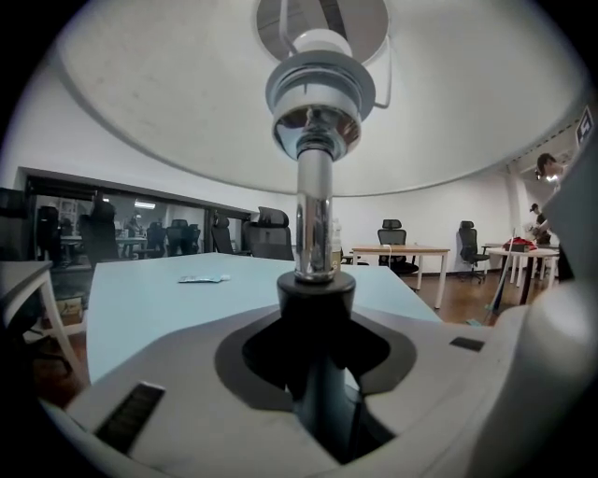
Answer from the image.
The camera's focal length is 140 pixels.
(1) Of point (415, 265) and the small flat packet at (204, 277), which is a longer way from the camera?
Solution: Of point (415, 265) and the small flat packet at (204, 277), the more remote from the camera is point (415, 265).
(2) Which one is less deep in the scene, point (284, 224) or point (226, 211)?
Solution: Of point (226, 211) and point (284, 224), the one nearer the lens is point (284, 224).
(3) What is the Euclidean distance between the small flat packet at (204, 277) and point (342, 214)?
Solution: The distance from the small flat packet at (204, 277) to point (342, 214) is 2.91 meters.
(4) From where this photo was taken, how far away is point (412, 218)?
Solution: From the viewpoint of this photo, point (412, 218) is 2.56 meters away.
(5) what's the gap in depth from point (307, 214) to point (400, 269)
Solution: Measured from the camera, point (400, 269) sits behind point (307, 214) by 1.68 meters.
